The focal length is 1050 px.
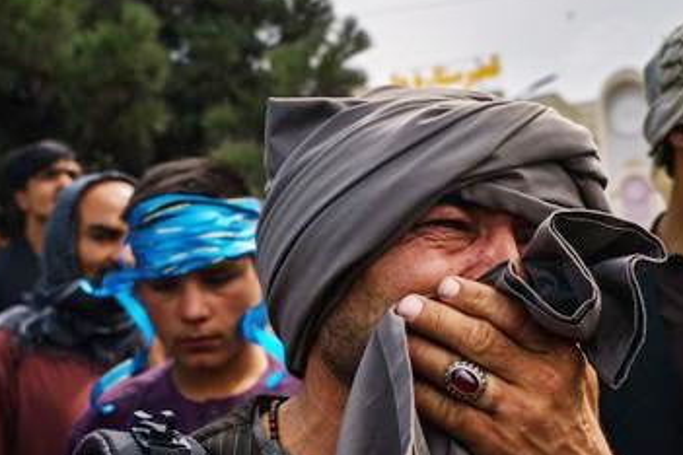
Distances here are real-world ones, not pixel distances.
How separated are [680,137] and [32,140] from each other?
1137 centimetres

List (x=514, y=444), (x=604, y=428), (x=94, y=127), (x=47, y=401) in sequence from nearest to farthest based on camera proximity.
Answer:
(x=514, y=444), (x=604, y=428), (x=47, y=401), (x=94, y=127)

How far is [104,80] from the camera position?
1228 cm

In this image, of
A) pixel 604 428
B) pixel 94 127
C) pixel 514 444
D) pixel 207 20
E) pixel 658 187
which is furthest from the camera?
pixel 207 20

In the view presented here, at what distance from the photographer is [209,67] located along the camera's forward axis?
14626 millimetres

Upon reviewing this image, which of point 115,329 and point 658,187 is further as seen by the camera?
point 658,187

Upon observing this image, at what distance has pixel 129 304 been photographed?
11.4 feet

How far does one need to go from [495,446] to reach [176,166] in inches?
83.9

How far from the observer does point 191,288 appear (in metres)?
3.09

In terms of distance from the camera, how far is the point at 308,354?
1.74 metres

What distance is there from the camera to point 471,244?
163 centimetres

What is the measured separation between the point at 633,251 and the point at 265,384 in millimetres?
1559

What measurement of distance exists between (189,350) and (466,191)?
1.61 m

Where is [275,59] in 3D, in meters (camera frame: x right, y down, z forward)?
(-0.86, -2.18, 13.81)

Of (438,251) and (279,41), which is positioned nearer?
(438,251)

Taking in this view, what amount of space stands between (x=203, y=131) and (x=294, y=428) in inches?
516

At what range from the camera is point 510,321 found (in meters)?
1.48

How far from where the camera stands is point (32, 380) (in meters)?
3.50

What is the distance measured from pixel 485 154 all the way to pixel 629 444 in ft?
3.75

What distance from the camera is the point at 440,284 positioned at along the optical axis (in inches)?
60.4

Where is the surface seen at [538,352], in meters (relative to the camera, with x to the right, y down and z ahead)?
(0.28, 0.18, 1.50)

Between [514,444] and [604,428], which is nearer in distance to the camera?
[514,444]

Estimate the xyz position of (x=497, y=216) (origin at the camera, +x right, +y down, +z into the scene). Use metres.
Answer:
(0.24, -0.02, 1.65)
